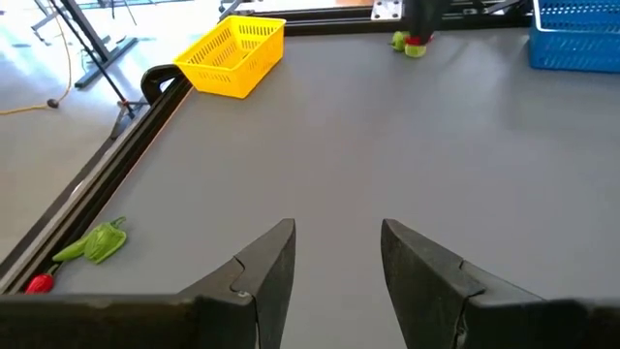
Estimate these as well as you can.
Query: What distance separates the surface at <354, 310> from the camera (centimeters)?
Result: Approximately 24.6 cm.
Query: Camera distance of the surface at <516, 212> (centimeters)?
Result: Approximately 28.3 cm.
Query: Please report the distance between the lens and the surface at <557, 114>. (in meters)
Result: Approximately 0.356 m.
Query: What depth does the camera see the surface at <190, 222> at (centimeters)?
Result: Approximately 32.3 cm.
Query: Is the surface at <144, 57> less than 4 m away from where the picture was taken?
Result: Yes.
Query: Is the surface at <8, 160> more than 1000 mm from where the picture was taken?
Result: Yes.
